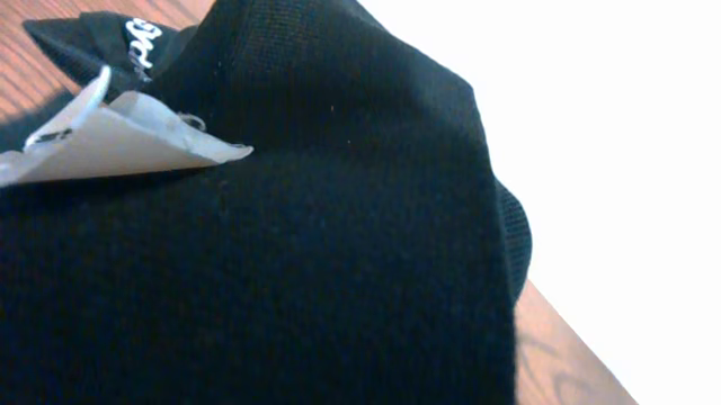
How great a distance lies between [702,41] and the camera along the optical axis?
0.287m

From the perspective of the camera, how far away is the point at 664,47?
0.987ft

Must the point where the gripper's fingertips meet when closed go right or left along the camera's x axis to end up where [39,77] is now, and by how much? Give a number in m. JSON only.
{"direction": "left", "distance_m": 0.234}

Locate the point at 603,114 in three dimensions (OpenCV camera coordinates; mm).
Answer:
(235, -87, 355)

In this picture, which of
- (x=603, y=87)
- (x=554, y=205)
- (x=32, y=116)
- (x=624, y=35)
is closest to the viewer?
(x=32, y=116)

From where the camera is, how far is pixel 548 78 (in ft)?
1.179

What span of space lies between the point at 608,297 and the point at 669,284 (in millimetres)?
76

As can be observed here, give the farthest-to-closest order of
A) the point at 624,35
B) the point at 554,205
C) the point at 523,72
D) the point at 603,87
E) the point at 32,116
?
the point at 554,205 → the point at 523,72 → the point at 603,87 → the point at 624,35 → the point at 32,116

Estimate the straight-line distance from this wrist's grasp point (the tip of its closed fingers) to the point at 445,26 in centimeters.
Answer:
36.6

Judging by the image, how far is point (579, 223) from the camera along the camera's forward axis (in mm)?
444

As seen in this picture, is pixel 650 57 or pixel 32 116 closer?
pixel 32 116

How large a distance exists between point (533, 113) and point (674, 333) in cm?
36.6

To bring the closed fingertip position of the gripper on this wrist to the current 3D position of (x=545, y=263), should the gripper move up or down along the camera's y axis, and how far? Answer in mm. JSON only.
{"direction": "down", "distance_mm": 52}

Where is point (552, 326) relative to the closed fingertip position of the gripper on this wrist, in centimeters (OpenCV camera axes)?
(28.0, 14.9, 44.1)

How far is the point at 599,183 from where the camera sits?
40.1cm

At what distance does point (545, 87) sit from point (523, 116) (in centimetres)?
3.9

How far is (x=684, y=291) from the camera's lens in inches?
17.07

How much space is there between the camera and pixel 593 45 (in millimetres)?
325

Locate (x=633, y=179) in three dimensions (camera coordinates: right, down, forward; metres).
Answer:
(0.283, -0.025, 0.379)

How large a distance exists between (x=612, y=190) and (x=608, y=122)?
0.084 meters

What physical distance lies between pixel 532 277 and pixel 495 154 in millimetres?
217

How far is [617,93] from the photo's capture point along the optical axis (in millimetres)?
338

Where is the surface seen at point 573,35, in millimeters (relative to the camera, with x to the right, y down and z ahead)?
(190, -151, 327)

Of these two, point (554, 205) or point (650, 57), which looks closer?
point (650, 57)

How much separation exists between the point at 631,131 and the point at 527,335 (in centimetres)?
29.6

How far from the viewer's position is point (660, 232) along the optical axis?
0.401m
